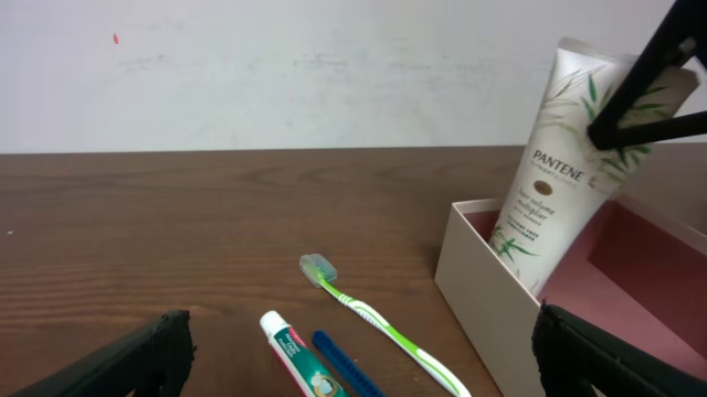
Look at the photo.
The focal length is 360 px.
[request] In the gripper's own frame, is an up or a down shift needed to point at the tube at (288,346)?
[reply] down
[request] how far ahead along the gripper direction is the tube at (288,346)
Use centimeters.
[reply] 11.6cm
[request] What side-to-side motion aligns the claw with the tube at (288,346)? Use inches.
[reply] 1.9in left
